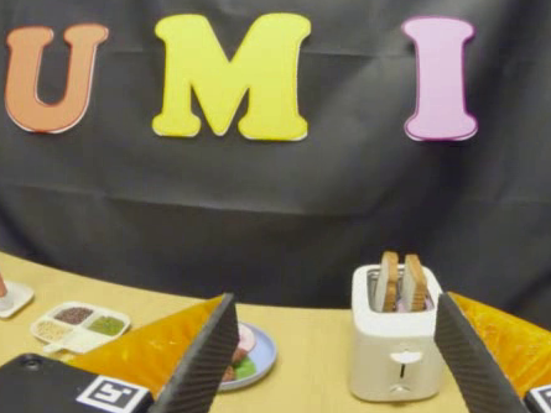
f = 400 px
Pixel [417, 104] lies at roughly 77.5 cm from the camera.
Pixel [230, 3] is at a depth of 76.8 cm.
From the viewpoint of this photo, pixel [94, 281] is 81.3 cm away.
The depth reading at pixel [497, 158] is 78.5 cm.
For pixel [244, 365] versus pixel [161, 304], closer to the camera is pixel [244, 365].
